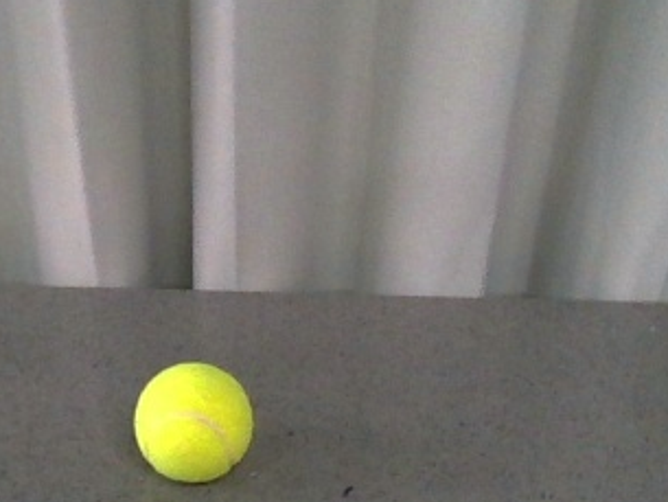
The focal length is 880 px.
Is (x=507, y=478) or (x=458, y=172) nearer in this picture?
(x=507, y=478)

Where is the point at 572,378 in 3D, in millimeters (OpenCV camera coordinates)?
(165, 90, 630)

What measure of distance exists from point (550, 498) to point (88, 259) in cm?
38.2

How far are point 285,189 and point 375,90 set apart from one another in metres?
0.098

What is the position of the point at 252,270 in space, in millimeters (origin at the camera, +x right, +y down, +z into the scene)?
(-66, 16, 695)

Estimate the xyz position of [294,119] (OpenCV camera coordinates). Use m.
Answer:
(-0.030, -0.095, 0.644)

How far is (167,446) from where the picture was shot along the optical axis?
46.2cm

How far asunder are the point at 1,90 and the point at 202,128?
5.94 inches

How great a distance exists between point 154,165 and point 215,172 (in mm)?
55

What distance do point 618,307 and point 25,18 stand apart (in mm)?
504

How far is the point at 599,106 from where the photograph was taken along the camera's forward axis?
26.77 inches

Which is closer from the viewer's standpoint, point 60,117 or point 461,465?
point 461,465

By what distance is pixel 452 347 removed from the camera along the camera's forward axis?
25.78 inches

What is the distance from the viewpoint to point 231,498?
0.482 m

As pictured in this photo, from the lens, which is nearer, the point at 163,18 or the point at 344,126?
the point at 163,18

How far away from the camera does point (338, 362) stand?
0.622 meters

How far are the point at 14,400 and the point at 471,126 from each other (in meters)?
0.372

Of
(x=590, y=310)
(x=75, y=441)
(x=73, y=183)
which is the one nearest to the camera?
(x=75, y=441)

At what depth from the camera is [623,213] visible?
0.707 metres

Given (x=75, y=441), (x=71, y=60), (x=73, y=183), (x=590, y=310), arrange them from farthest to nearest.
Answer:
(x=590, y=310) → (x=73, y=183) → (x=71, y=60) → (x=75, y=441)

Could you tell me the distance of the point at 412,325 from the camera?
678mm

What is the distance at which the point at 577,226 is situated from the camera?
727 millimetres

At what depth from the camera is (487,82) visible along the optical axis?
0.630 m
